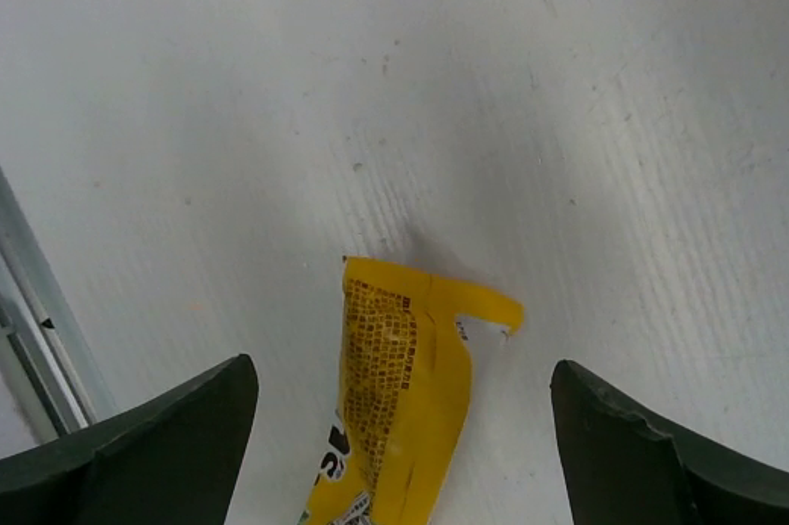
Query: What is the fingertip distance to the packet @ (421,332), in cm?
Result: 2.4
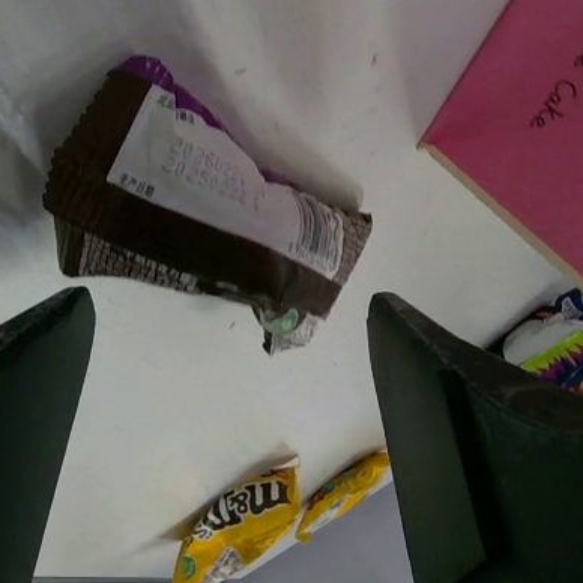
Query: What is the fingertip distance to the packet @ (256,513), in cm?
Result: 31.2
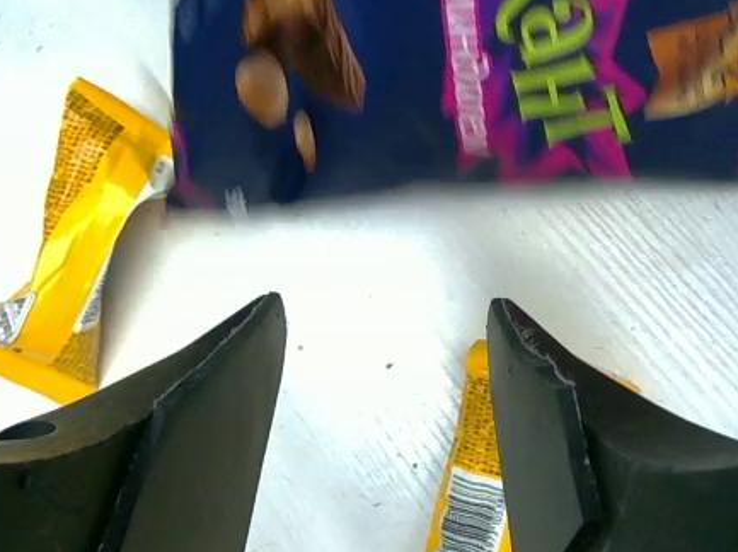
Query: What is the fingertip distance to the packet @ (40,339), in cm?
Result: 16.9
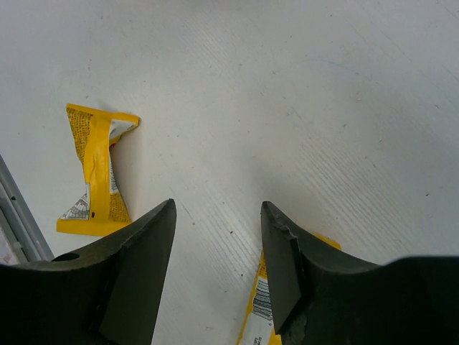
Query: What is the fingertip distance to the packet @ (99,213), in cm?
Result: 15.4
